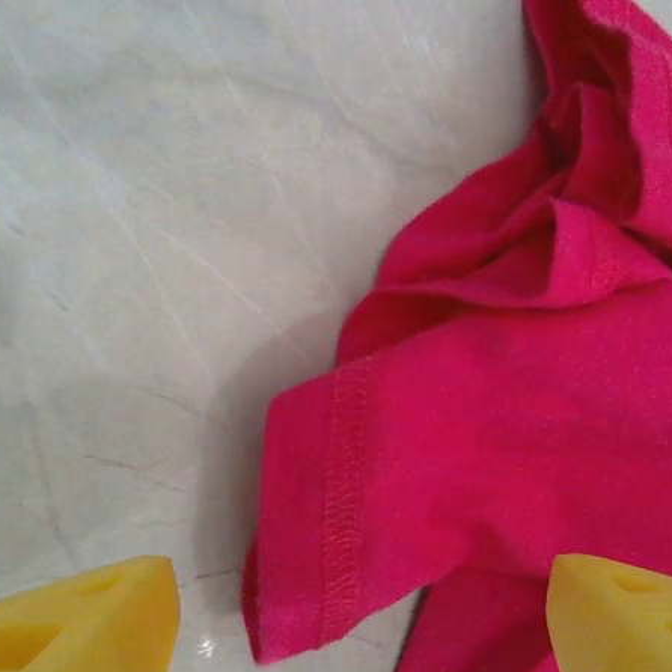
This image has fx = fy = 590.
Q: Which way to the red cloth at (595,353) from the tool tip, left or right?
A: right
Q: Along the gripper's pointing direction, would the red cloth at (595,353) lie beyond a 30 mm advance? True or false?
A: true
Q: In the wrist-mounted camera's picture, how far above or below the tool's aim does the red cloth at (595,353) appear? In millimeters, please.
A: up 12 mm
